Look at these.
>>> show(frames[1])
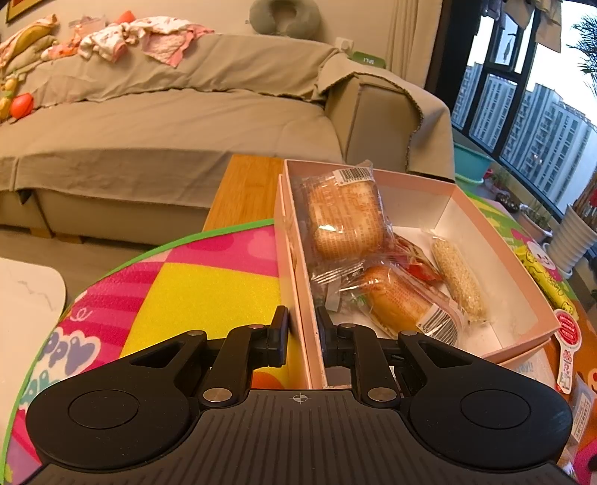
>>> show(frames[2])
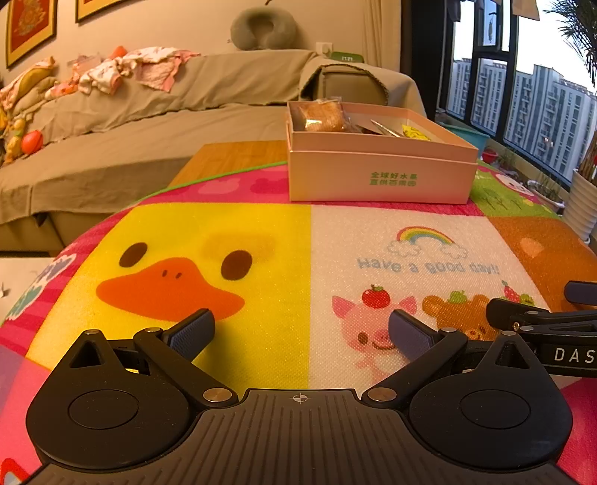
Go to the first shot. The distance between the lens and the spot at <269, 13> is 945 mm.
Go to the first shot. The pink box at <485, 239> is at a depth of 233 mm.
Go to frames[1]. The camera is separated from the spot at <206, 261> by 228 mm.
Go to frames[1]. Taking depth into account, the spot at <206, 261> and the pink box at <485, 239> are 264 mm apart.
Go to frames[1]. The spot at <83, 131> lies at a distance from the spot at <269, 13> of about 944 mm.
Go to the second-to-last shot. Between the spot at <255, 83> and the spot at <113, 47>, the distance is 715 mm.
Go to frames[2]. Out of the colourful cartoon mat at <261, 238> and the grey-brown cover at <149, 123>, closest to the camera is the colourful cartoon mat.
